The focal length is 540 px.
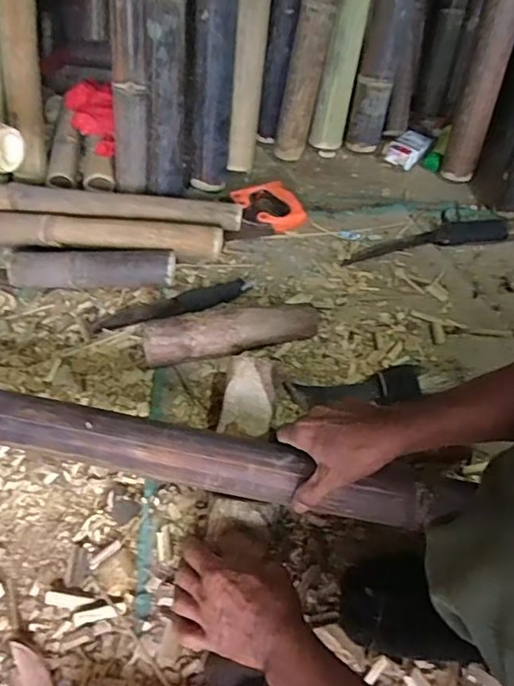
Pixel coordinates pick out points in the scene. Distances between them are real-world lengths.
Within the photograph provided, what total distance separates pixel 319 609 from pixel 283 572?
0.317 feet

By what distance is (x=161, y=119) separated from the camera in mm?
886

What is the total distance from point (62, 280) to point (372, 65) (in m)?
0.668

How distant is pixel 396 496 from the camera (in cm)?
57.6

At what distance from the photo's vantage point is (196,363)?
78.7 centimetres

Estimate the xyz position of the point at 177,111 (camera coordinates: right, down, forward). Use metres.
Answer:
(-0.135, -0.389, 0.889)

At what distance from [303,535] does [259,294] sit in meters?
0.380

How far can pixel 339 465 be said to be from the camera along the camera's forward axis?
535mm

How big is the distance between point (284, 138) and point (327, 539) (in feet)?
2.434

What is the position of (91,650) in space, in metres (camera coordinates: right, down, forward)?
(-0.178, 0.328, 0.572)

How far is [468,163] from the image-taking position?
39.25 inches

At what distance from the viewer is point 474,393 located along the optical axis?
1.557ft

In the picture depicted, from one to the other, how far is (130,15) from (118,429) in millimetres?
649

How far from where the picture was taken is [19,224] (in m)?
0.891

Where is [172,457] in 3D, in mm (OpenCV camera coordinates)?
(-94, 125, 589)

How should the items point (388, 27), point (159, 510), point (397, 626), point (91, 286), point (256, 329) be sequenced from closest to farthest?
1. point (397, 626)
2. point (159, 510)
3. point (256, 329)
4. point (91, 286)
5. point (388, 27)

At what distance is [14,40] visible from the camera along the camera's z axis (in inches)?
34.31

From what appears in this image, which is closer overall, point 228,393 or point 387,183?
point 228,393

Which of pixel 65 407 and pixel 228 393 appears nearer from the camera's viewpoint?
pixel 65 407

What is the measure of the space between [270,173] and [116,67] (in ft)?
1.116

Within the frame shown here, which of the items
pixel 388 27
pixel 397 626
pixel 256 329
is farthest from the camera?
pixel 388 27

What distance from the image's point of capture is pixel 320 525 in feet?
2.146

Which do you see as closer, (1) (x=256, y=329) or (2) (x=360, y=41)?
(1) (x=256, y=329)
